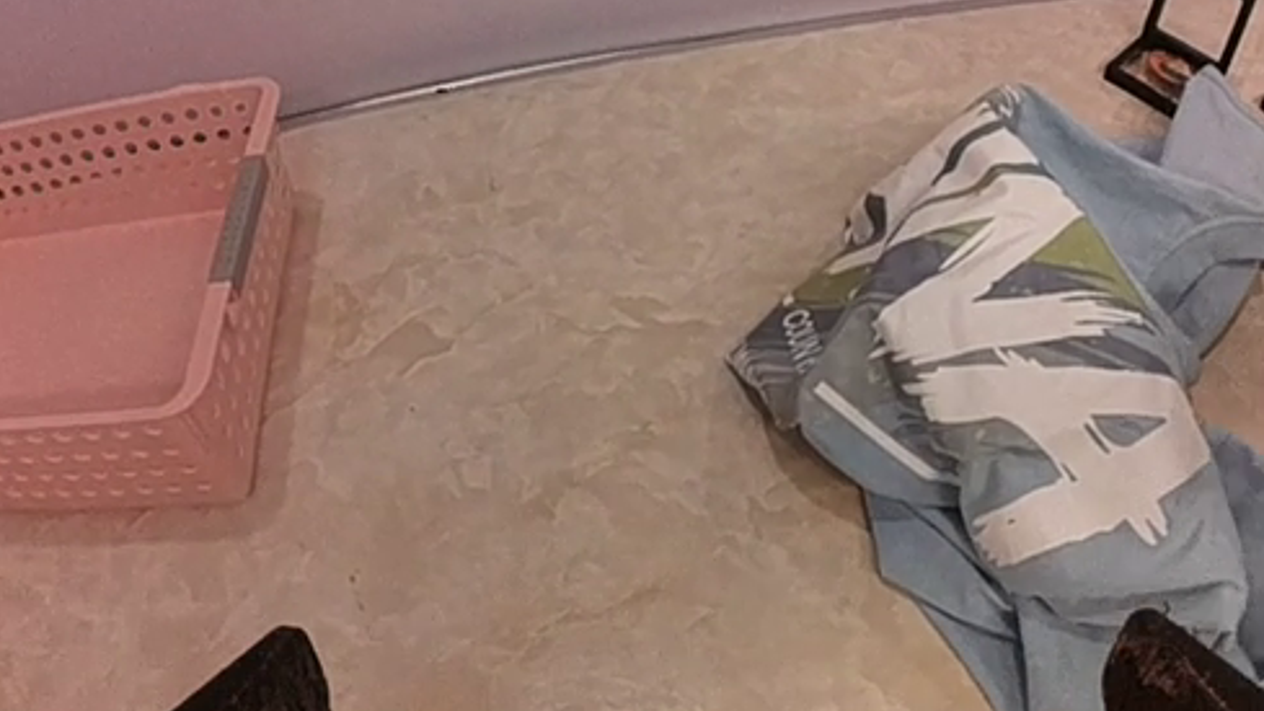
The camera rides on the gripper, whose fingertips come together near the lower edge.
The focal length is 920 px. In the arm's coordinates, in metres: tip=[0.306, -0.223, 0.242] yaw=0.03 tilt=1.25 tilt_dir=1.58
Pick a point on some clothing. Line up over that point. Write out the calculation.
Clothing: pixel (991, 358)
Where the gripper would land: below the picture
Gap right in the picture: about 0.109 m
Gap up in the picture: about 0.160 m
Picture right, in the arm's axes = (cos(yaw), sin(yaw)) = (cos(0.03), sin(0.03)) = (1.000, 0.030)
Picture up, in the arm's axes = (-sin(yaw), cos(yaw)) = (-0.030, 1.000)
Move = gap right * picture right + gap up * picture up = 0.109 * (1.000, 0.030) + 0.160 * (-0.030, 1.000) = (0.104, 0.163) m
Target = tip + move = (0.306, -0.223) + (0.104, 0.163) = (0.410, -0.060) m
Distance to move = sqrt(0.104^2 + 0.163^2) = 0.193 m
Lined up before the move (within 0.02 m)? 0.193 >= 0.02, so no
